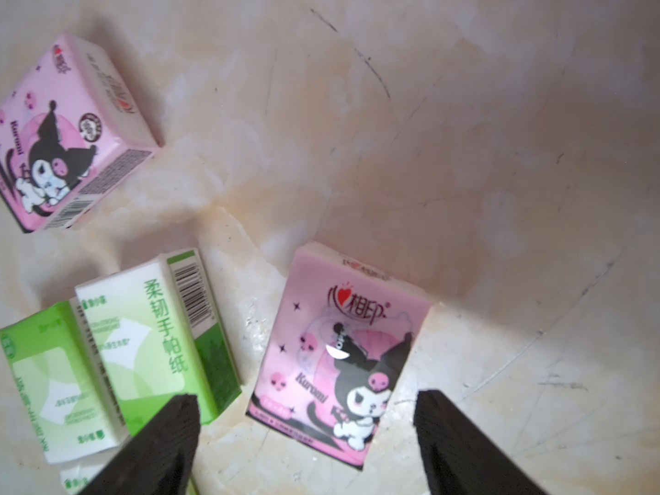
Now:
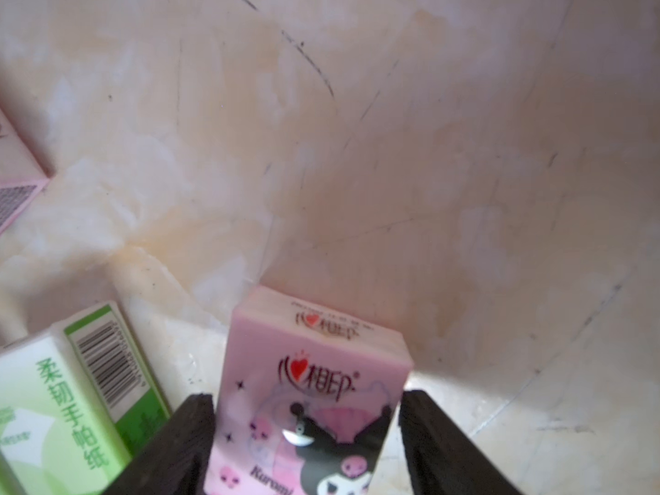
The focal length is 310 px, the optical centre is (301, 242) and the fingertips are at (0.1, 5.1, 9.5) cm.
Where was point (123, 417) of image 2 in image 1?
[199, 338]
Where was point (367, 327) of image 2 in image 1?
[399, 280]
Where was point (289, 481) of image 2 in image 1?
[326, 389]
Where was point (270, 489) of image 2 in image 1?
[309, 393]
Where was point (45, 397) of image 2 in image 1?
[146, 310]
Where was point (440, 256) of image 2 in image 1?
[464, 229]
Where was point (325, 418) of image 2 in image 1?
[360, 337]
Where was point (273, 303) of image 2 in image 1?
[327, 251]
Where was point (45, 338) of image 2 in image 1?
[153, 264]
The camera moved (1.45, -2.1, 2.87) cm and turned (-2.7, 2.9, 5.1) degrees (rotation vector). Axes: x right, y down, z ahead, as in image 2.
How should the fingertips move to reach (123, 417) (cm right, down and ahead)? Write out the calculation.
In image 1: (199, 338)
Lens distortion: small
Corrected for the turn = (199, 338) rotated by (2.7, -2.9, -5.1) degrees = (191, 333)
Shift in y = 333 - 417 = -84 px
Pixels from centre = 333 - 242 = 91 px
Depth = (focal length * move down - pixels from centre * move ahead) / shift = (310 * (-2.1) - 91 * 2.87) / (-84) = (-651 - 261.17) / (-84) = -912.17 / (-84) = 10.9 cm
Right of the camera ≈ -6.3 cm
Down from the camera ≈ 5.8 cm
Offset = (right, down, depth) - fingertips = (-6.3, 5.8, 10.9) - (0.1, 5.1, 9.5) = (-6.4, 0.7, 1.4) cm
Is that point where the fingertips would close? no
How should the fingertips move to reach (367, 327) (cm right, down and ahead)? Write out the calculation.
In image 1: (399, 280)
Lens distortion: small
Corrected for the turn = (399, 280) rotated by (2.7, -2.9, -5.1) degrees = (384, 257)
Shift in y = 257 - 327 = -70 px
Pixels from centre = 257 - 242 = 15 px
Depth = (focal length * move down - pixels from centre * move ahead) / shift = (310 * (-2.1) - 15 * 2.87) / (-70) = (-651 - 43.05) / (-70) = -694.05 / (-70) = 9.9 cm
Right of the camera = (x - centre x) * depth / focal length = (367 - 301) * 9.9 / 310 = 2.1 cm
Down from the camera = (y - centre y) * depth / focal length = (327 - 242) * 9.9 / 310 = 2.7 cm
Offset = (right, down, depth) - fingertips = (2.1, 2.7, 9.9) - (0.1, 5.1, 9.5) = (2.0, -2.4, 0.4) cm
Is that point where the fingertips would close? no
